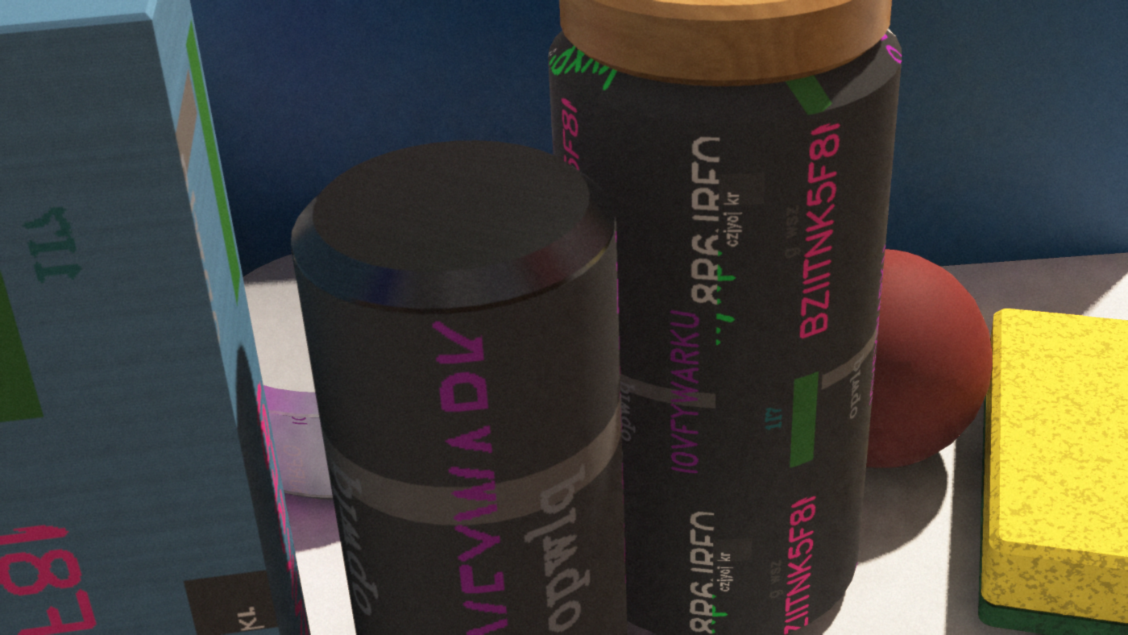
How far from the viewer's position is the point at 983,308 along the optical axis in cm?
44.6

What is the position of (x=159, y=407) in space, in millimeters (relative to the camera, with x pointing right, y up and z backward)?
(-62, -14, -220)

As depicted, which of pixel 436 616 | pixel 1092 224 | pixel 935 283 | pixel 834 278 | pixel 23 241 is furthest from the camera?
pixel 1092 224

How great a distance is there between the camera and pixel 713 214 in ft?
0.868

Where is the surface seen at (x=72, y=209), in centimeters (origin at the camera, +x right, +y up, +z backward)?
(-6.8, 1.5, -20.1)

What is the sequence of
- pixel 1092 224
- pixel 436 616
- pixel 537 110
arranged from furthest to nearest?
pixel 1092 224 > pixel 537 110 > pixel 436 616

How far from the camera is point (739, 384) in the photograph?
0.285 meters

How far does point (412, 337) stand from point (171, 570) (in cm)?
6.0

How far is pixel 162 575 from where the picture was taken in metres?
0.237

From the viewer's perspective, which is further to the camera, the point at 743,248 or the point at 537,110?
the point at 537,110

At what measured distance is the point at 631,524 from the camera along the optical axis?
313 millimetres

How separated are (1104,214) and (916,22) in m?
0.097

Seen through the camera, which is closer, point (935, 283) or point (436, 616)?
point (436, 616)

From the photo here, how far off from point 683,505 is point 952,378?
0.287 ft

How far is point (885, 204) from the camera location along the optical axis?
11.23 inches

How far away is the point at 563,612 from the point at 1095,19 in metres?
0.272

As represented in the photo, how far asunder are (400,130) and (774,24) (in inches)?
7.89

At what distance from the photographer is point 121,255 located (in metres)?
0.205

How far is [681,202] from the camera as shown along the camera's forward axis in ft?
0.868

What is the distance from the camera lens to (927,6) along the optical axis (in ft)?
1.377

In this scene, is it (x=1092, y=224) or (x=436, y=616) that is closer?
(x=436, y=616)

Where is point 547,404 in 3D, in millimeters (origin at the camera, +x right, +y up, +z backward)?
(-3, -14, -229)

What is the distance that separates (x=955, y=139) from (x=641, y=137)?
213 millimetres
